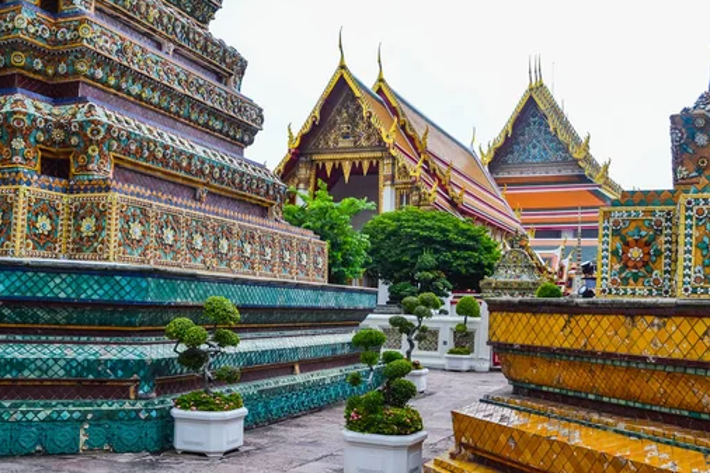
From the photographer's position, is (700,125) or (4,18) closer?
(700,125)

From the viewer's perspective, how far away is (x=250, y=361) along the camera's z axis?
6.92m

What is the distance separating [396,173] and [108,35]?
16395 mm

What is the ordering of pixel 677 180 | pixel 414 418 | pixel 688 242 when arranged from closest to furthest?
pixel 688 242, pixel 677 180, pixel 414 418

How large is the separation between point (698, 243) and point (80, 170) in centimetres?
481

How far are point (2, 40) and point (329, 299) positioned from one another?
431 cm

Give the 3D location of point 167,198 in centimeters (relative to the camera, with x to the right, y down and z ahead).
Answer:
(-165, -33, 687)

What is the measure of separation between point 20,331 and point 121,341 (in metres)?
0.68

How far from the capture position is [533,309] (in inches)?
162

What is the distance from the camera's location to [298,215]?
47.5 feet

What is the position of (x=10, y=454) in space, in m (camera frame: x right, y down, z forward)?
(-2.22, 1.40, 5.06)

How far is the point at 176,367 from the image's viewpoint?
5815 millimetres

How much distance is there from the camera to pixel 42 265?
5.36 metres

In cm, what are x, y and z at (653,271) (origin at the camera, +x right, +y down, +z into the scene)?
(149, 18, 386)

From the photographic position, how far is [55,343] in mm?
5454

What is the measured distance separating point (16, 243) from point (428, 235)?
14187mm

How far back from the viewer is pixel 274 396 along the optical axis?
7.07 m

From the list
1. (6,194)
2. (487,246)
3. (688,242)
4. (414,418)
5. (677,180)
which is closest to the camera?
(688,242)

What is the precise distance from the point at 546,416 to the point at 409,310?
6.05 m

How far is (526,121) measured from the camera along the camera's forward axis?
32249mm

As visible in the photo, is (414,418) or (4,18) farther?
(4,18)

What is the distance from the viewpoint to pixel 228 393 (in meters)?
6.11

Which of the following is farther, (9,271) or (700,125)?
(9,271)
